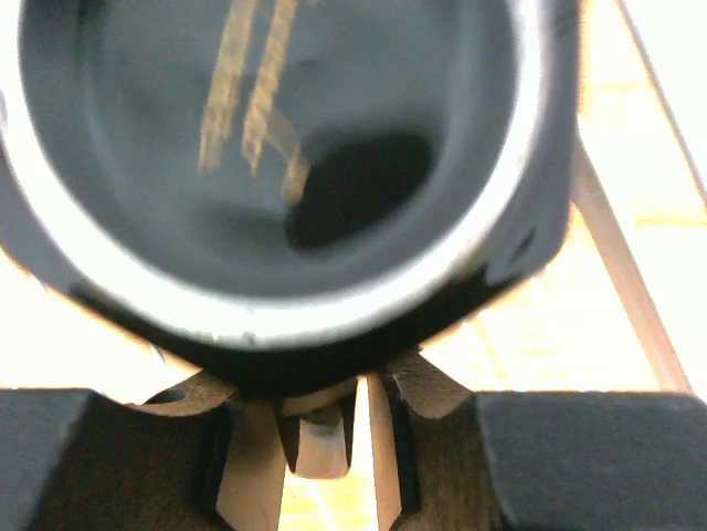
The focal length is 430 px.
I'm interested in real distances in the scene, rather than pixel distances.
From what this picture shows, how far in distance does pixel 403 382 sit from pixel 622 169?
167 millimetres

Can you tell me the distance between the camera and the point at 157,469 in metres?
0.051

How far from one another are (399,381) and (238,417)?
0.031 m

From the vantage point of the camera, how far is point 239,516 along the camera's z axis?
0.081 meters

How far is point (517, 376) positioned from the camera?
0.653 ft

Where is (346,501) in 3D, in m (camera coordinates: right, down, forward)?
(-0.002, 0.114, 0.204)

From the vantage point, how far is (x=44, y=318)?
196mm

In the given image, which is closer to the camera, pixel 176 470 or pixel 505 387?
pixel 176 470

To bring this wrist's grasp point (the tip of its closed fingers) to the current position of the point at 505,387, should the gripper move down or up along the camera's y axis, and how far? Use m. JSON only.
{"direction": "down", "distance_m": 0.039}

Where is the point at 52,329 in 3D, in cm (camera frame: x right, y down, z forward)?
(-13.8, 3.1, 19.7)

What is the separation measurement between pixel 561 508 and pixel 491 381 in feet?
0.598

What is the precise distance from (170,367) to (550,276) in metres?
0.180

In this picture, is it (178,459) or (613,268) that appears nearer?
(178,459)

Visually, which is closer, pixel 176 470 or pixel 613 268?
pixel 176 470

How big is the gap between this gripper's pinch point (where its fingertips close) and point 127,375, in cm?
11.4

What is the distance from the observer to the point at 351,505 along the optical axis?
20.4 cm

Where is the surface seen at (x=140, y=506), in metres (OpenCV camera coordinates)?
(-0.025, 0.029, 0.050)

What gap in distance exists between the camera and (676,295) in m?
0.196

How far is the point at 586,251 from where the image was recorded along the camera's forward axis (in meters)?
0.194

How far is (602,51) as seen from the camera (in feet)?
0.612

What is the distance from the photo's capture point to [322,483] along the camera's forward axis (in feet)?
0.669

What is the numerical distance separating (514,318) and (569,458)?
177 millimetres

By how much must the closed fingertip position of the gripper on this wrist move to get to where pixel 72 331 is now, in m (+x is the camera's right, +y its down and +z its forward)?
(-0.122, 0.012, 0.048)

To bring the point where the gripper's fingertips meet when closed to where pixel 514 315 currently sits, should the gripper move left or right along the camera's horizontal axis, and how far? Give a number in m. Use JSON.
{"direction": "right", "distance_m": 0.082}
